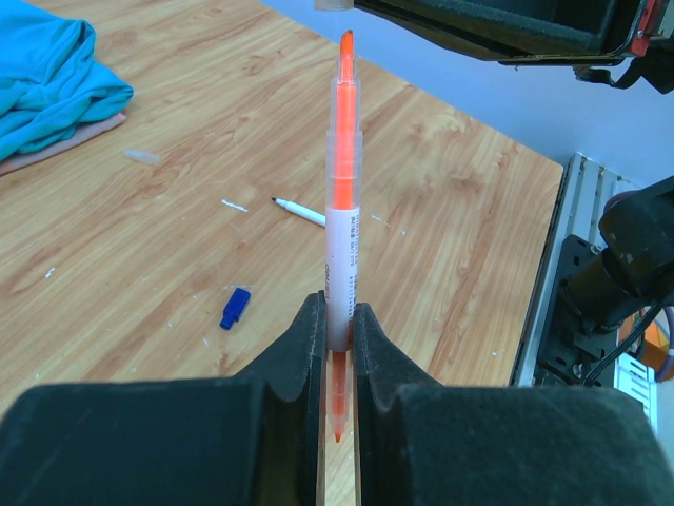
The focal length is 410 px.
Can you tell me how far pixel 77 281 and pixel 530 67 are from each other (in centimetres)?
61.1

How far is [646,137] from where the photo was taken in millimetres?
577

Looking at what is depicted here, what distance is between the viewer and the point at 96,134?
1.284 ft

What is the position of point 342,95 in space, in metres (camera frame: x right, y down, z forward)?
(0.000, -0.040, 0.103)

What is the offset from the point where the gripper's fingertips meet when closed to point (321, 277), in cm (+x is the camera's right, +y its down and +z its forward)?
(-1.9, 0.0, 21.7)

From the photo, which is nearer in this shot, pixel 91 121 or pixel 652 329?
pixel 91 121

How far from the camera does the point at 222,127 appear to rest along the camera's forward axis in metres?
0.45

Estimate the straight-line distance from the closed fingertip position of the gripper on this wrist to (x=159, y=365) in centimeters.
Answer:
19.5

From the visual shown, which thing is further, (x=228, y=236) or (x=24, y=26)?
(x=24, y=26)

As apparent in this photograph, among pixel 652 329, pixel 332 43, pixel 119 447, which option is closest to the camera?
pixel 119 447

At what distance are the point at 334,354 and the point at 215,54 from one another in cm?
52.5

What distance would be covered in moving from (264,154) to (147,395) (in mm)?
432

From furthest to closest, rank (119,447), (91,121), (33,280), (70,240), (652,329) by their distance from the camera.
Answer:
(652,329) > (91,121) > (70,240) > (33,280) > (119,447)

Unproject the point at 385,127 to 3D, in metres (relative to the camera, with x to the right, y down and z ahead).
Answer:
(0.055, -0.169, 0.537)

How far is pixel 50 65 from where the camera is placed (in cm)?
38.8

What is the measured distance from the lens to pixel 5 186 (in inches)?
13.25

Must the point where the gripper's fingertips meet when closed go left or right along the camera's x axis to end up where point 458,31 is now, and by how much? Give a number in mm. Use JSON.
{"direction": "right", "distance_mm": 33}

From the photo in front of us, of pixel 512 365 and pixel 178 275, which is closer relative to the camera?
pixel 178 275

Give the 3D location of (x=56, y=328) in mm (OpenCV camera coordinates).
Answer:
(-199, 50, 281)

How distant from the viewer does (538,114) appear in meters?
0.62

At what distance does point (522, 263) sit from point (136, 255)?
382mm

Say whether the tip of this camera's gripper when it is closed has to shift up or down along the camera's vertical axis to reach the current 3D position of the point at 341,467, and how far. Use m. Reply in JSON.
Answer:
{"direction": "down", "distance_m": 0.124}

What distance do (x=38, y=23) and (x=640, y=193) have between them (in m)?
0.58

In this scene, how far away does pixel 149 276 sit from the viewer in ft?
1.06

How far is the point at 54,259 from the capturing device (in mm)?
310

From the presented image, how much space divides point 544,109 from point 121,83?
0.56m

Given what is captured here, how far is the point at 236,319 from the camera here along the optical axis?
31.5cm
